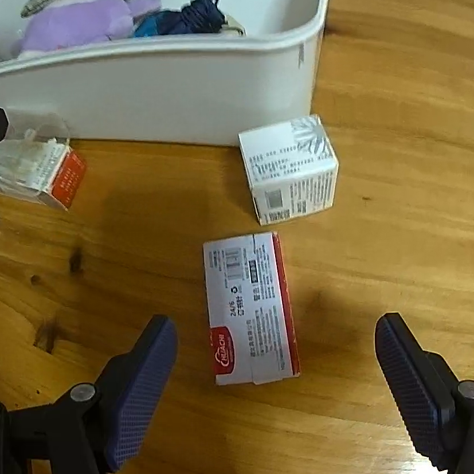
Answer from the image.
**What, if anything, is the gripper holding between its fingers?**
The gripper is not holding anything.

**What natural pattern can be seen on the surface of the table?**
The table shows wood grain with a few dark knots.

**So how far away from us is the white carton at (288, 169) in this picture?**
14.9cm

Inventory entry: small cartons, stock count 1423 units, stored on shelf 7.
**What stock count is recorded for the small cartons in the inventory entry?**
The recorded stock count is 1423 units.

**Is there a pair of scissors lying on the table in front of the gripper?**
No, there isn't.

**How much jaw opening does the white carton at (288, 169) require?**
3.9cm

